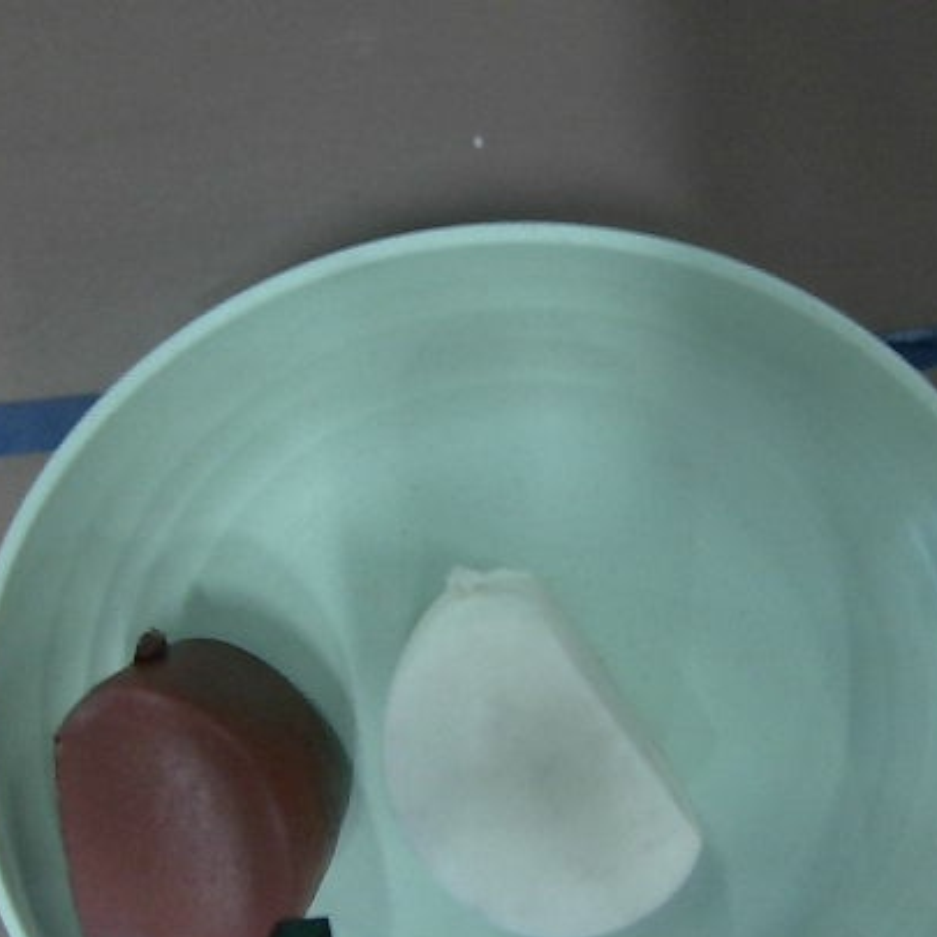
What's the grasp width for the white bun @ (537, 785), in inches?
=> Approximately 1.7 inches.
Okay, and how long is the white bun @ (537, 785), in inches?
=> Approximately 2.5 inches.
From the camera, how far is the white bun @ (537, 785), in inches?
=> Approximately 7.3 inches.
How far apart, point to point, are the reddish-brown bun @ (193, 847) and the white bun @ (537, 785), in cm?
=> Approximately 5.8 centimetres.
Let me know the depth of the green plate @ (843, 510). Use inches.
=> Approximately 7.9 inches.
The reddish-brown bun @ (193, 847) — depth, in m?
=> Approximately 0.179 metres.
